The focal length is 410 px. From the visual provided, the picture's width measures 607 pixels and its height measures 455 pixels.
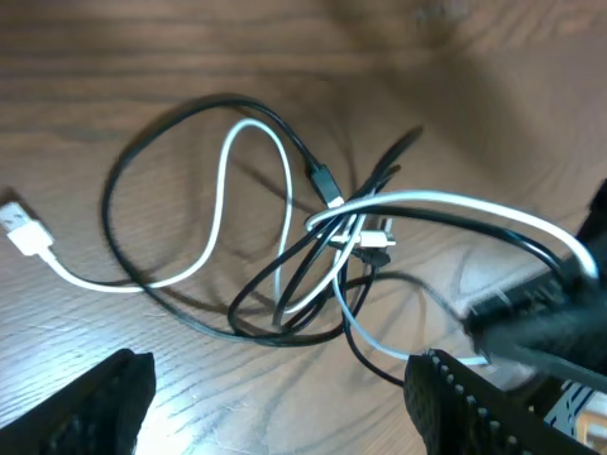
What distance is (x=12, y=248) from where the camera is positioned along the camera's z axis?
0.645ft

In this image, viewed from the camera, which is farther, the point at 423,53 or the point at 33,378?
the point at 423,53

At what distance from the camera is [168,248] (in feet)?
0.795

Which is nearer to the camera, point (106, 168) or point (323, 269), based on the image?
point (106, 168)

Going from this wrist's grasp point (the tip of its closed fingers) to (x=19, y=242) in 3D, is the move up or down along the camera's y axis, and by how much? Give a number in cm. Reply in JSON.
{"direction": "up", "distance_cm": 2.7}

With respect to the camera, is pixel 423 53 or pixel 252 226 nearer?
pixel 252 226

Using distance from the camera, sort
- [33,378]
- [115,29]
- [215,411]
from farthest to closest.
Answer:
[215,411] → [115,29] → [33,378]

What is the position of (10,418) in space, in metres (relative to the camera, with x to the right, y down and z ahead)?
(-0.147, 0.096, 0.196)

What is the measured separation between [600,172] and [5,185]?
696mm

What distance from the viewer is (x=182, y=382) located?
24.8 cm

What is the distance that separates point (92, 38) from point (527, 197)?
462 millimetres

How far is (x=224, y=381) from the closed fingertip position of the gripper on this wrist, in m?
0.187

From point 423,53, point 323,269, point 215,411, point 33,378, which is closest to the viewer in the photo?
point 33,378

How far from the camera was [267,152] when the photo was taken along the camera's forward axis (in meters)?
0.282

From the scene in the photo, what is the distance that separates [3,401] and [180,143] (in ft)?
0.539

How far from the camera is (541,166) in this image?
1.642 ft

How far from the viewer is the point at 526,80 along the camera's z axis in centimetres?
48.0

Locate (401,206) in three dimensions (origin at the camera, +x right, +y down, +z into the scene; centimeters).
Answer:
(8.4, -1.8, 35.8)

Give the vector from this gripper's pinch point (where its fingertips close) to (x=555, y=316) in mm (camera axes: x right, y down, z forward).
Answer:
(95, -2, 54)

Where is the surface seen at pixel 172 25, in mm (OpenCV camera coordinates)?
(-79, -122, 243)

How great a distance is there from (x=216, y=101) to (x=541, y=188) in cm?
41.8

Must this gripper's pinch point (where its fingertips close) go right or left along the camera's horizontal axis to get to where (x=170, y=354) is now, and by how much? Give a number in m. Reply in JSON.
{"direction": "left", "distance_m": 0.075}

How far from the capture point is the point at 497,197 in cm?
44.6

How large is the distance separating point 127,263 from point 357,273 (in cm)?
17.6

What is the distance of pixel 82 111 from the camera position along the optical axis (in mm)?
215

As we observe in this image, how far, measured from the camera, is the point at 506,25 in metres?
0.455

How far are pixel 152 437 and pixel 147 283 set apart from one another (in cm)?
9.2
